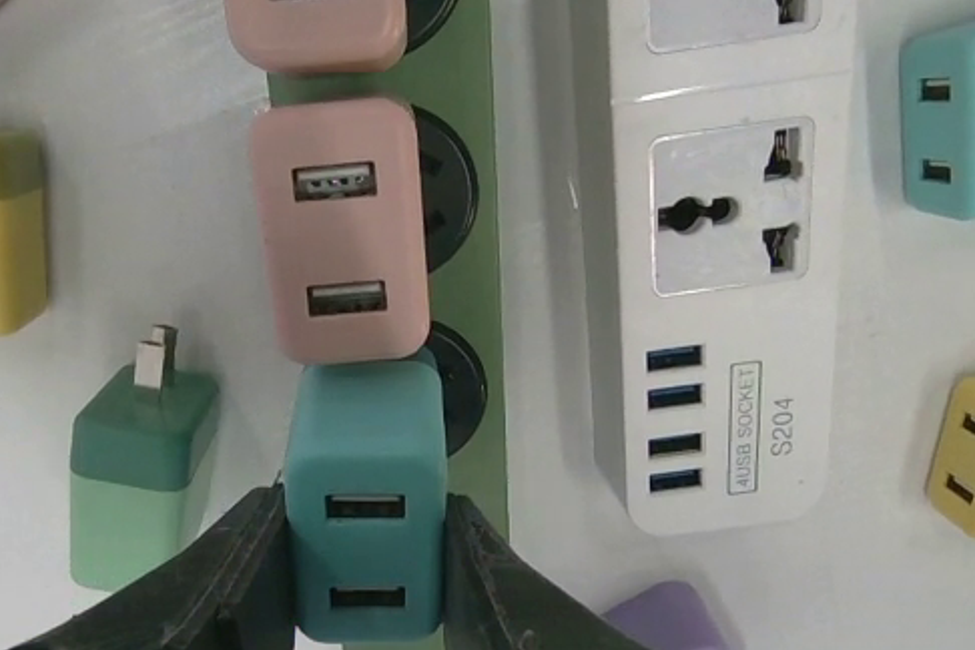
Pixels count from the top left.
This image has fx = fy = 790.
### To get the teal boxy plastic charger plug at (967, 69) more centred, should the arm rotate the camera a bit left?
no

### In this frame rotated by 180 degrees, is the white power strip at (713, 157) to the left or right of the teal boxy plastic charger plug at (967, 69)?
right

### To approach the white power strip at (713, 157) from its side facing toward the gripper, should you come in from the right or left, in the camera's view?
left

